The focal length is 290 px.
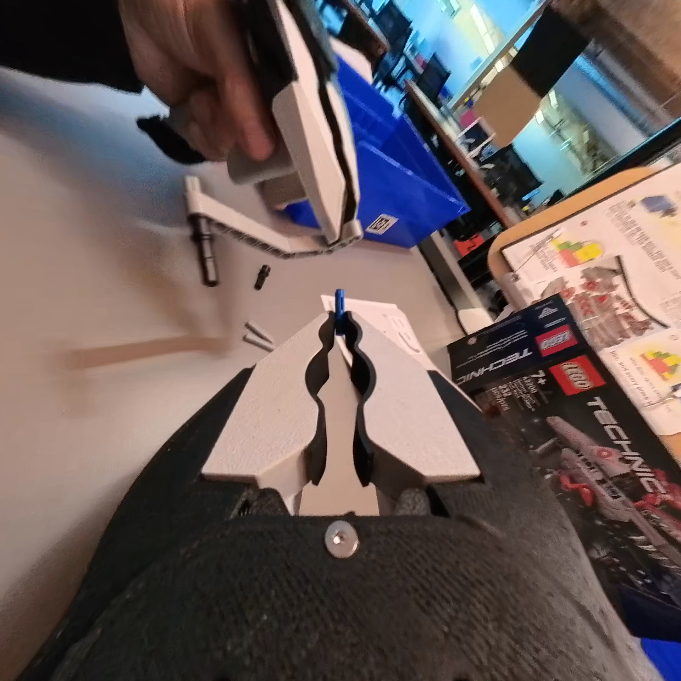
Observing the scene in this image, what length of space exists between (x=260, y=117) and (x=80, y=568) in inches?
7.83

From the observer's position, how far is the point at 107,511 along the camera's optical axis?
0.116m

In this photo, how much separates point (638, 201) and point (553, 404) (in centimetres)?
31.3

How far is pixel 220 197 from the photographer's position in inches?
9.82

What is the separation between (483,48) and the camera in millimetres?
4807

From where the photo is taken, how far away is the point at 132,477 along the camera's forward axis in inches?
4.94

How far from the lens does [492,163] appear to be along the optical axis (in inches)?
76.70

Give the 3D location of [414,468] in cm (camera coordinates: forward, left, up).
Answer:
(6.5, -1.7, -2.9)

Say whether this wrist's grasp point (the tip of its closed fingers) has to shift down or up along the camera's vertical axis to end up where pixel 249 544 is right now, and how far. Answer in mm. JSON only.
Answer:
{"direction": "down", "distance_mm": 49}

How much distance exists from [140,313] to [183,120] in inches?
4.77

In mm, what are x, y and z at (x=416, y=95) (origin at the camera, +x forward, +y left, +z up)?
(1769, -469, 1516)

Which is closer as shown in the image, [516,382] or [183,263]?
[183,263]

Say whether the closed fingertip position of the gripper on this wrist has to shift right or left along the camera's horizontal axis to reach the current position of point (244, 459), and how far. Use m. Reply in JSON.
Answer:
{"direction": "left", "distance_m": 0.022}

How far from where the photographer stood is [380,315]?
1.067 feet

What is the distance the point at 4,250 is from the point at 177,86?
125mm

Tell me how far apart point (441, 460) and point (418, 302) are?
36.6 centimetres

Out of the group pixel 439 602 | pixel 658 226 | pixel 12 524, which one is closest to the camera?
pixel 439 602

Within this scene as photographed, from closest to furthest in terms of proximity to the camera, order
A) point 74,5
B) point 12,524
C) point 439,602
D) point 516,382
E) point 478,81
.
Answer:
point 439,602
point 12,524
point 74,5
point 516,382
point 478,81

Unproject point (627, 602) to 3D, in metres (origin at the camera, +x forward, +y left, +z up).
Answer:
(0.265, -0.267, -0.244)

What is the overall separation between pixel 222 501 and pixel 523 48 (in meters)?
2.222

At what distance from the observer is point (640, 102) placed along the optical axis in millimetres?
4544

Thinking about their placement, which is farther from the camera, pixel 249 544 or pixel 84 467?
pixel 84 467

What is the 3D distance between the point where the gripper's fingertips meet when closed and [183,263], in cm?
12.0

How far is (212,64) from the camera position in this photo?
13.6cm

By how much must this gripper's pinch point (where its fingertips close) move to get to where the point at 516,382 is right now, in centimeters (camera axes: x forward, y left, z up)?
(14.0, -18.0, -5.7)

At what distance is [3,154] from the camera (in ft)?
0.510

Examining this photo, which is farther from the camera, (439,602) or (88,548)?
(88,548)
